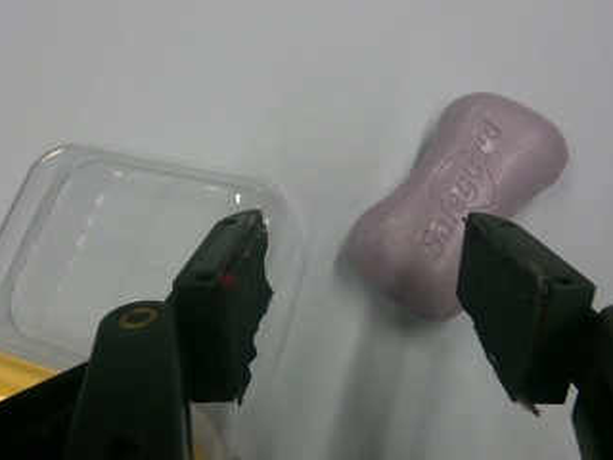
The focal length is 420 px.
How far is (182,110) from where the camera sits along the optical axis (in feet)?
0.724

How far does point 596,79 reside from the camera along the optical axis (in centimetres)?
17.8

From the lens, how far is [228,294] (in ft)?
0.245

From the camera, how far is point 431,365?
0.158 metres

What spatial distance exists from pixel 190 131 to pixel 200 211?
0.046 m

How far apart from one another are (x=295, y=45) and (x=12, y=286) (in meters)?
0.187

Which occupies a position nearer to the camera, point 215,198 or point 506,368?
point 506,368

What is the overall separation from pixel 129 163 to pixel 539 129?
0.619ft

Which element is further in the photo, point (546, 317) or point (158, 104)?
point (158, 104)

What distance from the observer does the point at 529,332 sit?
7.2cm

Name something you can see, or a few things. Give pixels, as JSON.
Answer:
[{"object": "clear plastic lid", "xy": [129, 238]}, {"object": "lilac soap bar", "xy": [462, 206]}]

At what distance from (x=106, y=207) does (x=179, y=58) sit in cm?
9.1

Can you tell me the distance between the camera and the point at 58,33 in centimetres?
25.7

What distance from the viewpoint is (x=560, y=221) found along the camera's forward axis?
16.4 cm

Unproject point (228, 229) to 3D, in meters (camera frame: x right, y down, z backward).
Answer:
(-0.017, 0.000, -0.094)

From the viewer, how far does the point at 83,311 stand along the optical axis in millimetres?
197

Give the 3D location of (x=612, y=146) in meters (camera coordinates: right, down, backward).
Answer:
(0.129, -0.035, -0.168)

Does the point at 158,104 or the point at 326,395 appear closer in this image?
the point at 326,395
